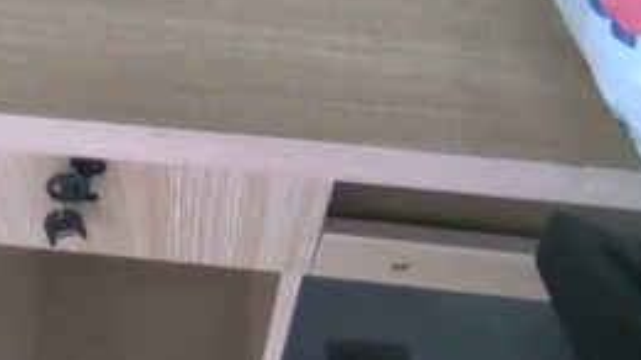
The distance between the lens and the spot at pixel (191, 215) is 51.7 cm.
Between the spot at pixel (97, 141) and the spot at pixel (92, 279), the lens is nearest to the spot at pixel (97, 141).
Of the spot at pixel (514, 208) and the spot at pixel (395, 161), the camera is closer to the spot at pixel (395, 161).
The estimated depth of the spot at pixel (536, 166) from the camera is 46.6 cm.
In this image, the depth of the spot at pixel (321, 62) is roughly 48.9 cm.
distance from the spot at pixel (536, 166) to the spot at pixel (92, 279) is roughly 71.7 cm
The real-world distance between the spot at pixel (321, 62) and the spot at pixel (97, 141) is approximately 13.8 cm.
